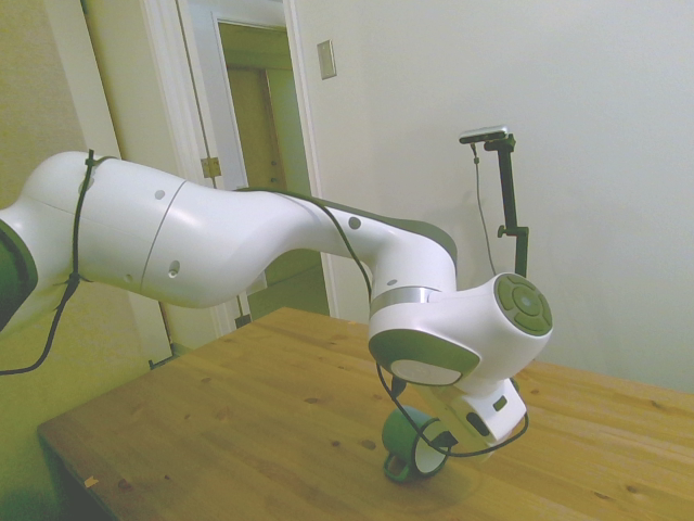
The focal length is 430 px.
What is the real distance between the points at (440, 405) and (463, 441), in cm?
5.2
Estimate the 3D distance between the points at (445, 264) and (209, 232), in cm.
24.7
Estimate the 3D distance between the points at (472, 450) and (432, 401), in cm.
7.6
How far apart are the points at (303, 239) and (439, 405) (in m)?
0.295
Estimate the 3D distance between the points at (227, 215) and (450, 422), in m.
0.399
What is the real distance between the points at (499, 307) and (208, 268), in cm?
25.7
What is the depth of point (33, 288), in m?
0.298
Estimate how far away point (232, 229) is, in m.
0.351
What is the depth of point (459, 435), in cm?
55.4
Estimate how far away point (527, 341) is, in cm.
39.0
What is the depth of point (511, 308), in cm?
38.9
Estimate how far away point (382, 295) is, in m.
0.438
